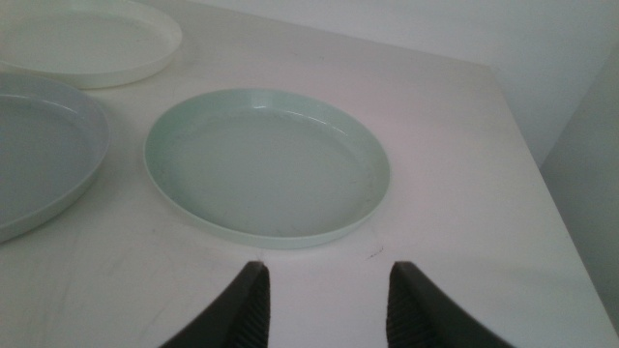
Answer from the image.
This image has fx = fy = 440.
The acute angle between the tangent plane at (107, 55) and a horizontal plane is 1°.
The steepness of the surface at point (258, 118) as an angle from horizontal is 3°.
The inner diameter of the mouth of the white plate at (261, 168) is 18.0 centimeters.
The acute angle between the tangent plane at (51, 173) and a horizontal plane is 1°.
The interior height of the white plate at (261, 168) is 1.5 centimeters.
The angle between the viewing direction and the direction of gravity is 51°.
